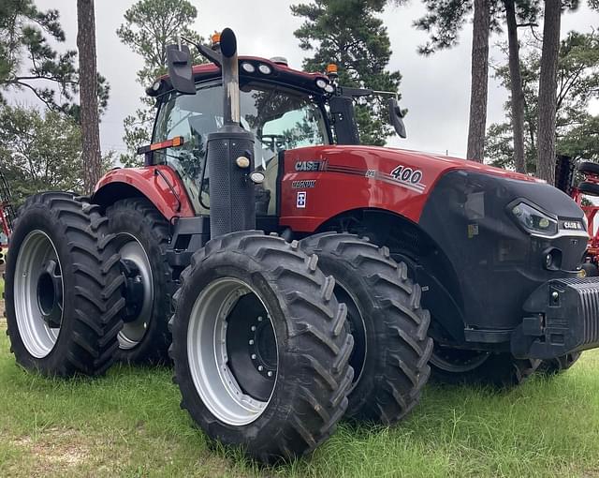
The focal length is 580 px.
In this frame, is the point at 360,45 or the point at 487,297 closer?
the point at 487,297

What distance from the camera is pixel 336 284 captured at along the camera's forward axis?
3.37 m

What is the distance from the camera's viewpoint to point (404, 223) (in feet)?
12.4

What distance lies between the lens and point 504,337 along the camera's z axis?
3270 millimetres

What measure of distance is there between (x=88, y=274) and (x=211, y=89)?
1.71 metres

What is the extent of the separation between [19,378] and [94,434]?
1.43m

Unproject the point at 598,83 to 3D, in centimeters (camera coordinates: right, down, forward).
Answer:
(1435, -743, 2770)

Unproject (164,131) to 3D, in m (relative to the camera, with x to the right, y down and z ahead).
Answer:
(-1.17, -0.93, 5.00)

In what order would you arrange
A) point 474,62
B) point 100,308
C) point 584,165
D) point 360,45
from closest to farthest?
point 100,308
point 584,165
point 474,62
point 360,45

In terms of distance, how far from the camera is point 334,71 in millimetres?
4926

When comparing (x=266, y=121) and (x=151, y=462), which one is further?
(x=266, y=121)

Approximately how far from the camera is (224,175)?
3.65 metres

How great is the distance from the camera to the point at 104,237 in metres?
4.39

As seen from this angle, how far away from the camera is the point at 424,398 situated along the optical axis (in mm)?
3961

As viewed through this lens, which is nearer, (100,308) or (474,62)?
(100,308)

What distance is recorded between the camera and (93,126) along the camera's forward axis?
10117 millimetres

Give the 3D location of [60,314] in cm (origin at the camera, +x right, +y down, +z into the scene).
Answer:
(-180, 57, 436)

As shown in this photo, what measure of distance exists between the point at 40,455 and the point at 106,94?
2218 centimetres

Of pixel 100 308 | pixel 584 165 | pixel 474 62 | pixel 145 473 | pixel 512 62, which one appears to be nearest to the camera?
pixel 145 473

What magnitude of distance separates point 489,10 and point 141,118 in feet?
68.8

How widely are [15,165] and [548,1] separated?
882 inches

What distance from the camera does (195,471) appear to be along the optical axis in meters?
2.82

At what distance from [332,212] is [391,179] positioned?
49 cm
